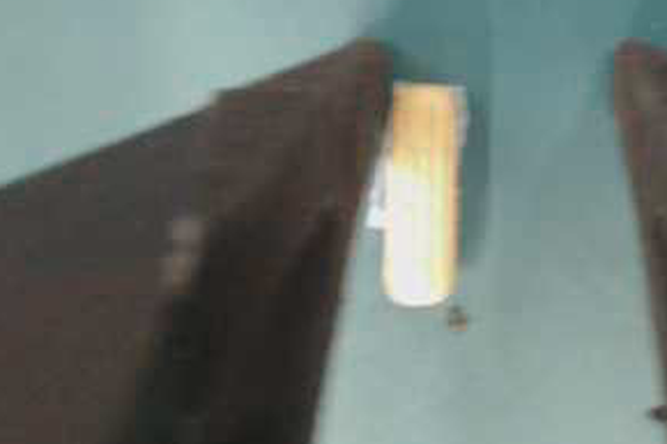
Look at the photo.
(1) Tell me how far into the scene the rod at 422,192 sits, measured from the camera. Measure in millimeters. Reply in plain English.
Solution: From the lens, the rod at 422,192 is about 153 millimeters away.
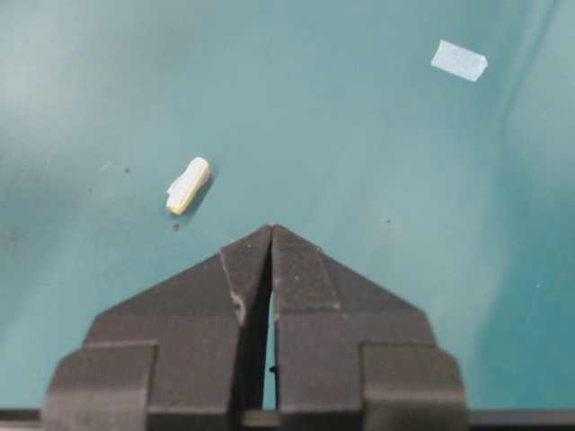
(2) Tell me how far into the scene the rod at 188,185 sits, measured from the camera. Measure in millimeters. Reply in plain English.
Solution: From the lens, the rod at 188,185 is about 223 millimeters away.
